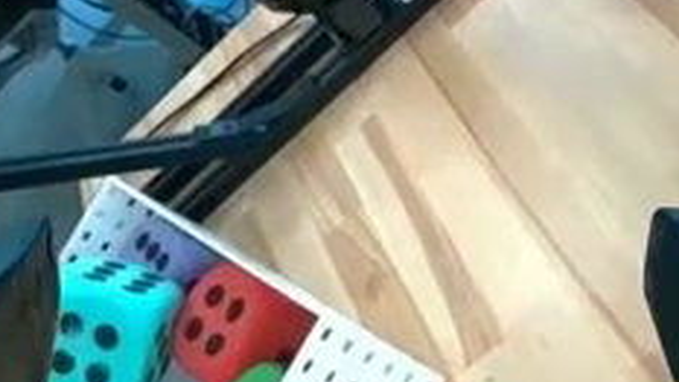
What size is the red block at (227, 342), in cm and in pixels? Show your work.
Actual size ~ 7.5 cm
Opposite edges: (202, 381), (265, 287)
Size in the image = sqrt((265 - 202)**2 + (381 - 287)**2) = 113 px
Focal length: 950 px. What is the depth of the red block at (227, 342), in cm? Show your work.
Depth = focal length * actual size / size in the image = 950 * 7.5 / 113 = 63.1 cm
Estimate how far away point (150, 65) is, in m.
2.552
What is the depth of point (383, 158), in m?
0.729
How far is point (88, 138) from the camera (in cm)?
260.6
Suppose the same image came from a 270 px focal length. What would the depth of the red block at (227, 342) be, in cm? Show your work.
Depth = focal length * actual size / size in the image = 270 * 7.5 / 113 = 17.9 cm
